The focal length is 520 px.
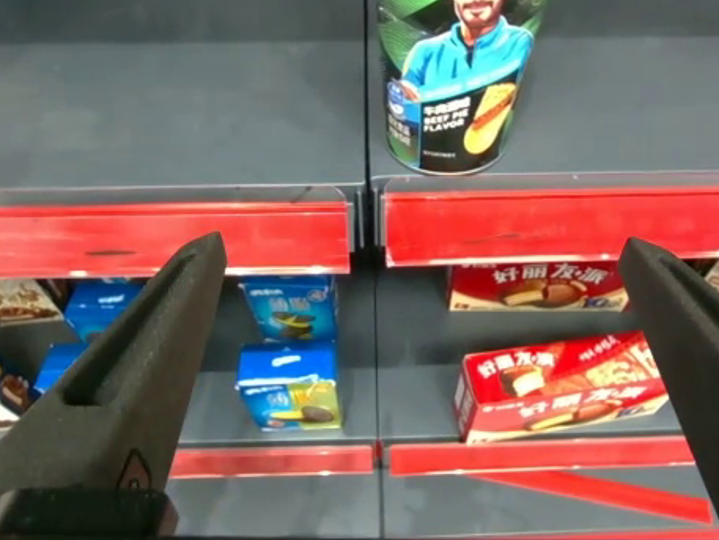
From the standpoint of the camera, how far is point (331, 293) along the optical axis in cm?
59.6

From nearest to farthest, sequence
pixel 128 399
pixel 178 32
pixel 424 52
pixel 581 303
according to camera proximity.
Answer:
1. pixel 128 399
2. pixel 424 52
3. pixel 178 32
4. pixel 581 303

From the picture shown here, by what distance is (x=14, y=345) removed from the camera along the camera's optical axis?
0.684 metres

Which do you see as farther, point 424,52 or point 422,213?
point 422,213

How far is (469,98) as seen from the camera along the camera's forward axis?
24.5 centimetres

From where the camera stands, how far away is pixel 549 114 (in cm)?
30.4

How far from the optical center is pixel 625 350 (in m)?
0.556

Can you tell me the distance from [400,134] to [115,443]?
8.89 inches

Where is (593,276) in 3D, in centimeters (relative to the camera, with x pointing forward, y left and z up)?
(63.4, -29.8, -0.8)

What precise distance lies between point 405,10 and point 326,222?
0.372 feet

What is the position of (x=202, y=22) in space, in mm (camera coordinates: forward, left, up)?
(354, 107, 169)

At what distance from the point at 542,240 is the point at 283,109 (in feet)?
0.547

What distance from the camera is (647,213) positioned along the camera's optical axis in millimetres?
281

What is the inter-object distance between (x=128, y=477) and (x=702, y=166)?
1.032 ft

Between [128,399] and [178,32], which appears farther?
[178,32]

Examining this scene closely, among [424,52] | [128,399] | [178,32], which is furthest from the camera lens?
[178,32]

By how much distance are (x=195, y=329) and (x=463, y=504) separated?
715mm

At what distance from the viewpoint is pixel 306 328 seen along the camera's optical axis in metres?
0.641

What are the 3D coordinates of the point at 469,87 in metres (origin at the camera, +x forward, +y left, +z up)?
(0.241, -0.053, 0.087)

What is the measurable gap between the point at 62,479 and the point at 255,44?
322mm

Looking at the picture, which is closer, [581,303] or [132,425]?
[132,425]

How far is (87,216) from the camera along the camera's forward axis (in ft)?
0.909

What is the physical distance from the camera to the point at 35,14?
1.225 feet
